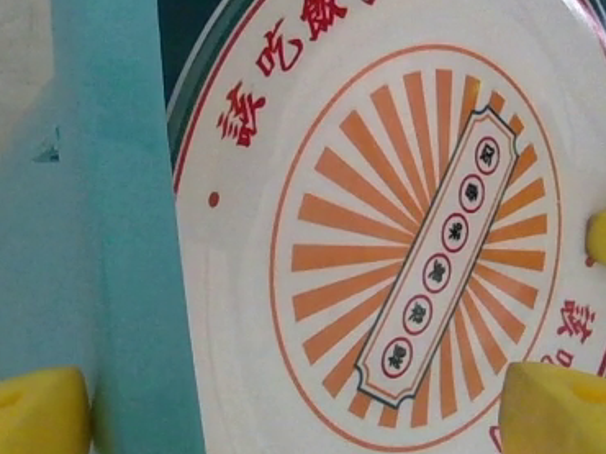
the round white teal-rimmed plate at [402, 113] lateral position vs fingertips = Right: 2.9 centimeters
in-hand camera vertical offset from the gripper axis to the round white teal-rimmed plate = Up: 0.9 centimeters
